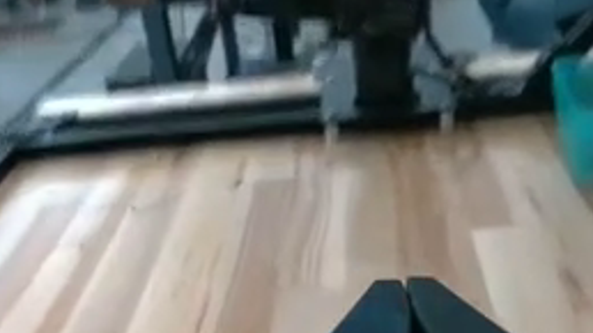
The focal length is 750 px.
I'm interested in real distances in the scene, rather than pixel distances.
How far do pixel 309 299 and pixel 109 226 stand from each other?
20.4cm

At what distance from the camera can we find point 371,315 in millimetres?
90

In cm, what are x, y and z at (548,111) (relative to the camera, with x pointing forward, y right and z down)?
(68.7, 23.7, -5.2)

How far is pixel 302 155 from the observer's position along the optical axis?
2.206ft

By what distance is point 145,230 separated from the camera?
58.2 centimetres

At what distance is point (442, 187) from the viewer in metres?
0.579

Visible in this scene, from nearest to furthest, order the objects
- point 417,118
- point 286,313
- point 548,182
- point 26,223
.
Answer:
point 286,313 < point 548,182 < point 26,223 < point 417,118

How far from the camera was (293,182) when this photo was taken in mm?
624

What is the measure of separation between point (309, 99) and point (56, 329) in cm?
36.1

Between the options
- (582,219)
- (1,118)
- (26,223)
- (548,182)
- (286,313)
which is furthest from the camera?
(1,118)

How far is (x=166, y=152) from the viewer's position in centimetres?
71.9

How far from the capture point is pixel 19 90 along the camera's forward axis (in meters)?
3.938

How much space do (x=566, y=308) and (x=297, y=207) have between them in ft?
0.749

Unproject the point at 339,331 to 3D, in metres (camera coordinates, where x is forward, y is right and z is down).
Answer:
(0.084, 0.005, 0.019)

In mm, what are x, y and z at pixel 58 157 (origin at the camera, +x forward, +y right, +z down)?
(742, -230, -8)

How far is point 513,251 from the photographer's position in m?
0.483

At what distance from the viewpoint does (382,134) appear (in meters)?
0.692

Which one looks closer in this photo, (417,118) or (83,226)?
(83,226)

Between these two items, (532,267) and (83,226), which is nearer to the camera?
(532,267)

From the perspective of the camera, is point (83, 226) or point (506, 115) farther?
point (506, 115)

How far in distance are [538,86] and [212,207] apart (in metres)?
0.324

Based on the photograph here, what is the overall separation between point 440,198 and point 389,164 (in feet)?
0.260

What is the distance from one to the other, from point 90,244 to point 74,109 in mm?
295
